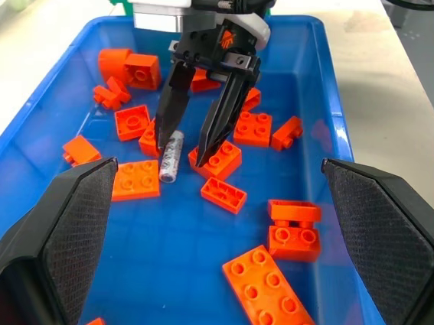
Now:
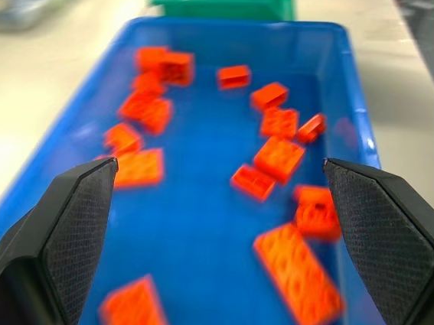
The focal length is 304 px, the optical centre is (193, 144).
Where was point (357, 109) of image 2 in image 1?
[332, 114]
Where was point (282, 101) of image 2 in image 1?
[256, 104]
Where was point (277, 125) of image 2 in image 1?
[250, 130]
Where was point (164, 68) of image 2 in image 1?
[129, 72]
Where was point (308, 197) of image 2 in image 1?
[282, 214]
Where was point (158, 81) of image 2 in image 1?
[123, 86]
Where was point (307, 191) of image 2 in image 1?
[281, 207]
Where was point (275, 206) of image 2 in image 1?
[248, 223]
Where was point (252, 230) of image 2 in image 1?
[222, 252]
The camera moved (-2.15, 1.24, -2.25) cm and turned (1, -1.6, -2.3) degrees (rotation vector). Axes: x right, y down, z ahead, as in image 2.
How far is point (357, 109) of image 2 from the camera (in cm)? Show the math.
Match in image 1: (332, 114)
Lens distortion: small
Corrected for the turn = (332, 114) rotated by (-1, 1.6, 2.3) degrees = (343, 125)
Disparity in y = 125 - 109 = 16 px
Pixels from centre = 125 - 144 = -19 px
Depth = (focal length * move down - pixels from centre * move ahead) / disparity = (304 * 1.24 - (-19) * (-2.25)) / 16 = (376.96 - 42.75) / 16 = 334.21 / 16 = 20.9 cm
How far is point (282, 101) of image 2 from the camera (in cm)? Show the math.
Match in image 1: (256, 104)
Lens distortion: small
Corrected for the turn = (256, 104) rotated by (-1, 1.6, 2.3) degrees = (266, 112)
Disparity in x = 266 - 282 = -16 px
Pixels from centre = 266 - 193 = 73 px
Depth = (focal length * move right - pixels from centre * move ahead) / disparity = (304 * (-2.15) - 73 * (-2.25)) / (-16) = (-653.6 - (-164.25)) / (-16) = -489.35 / (-16) = 30.6 cm
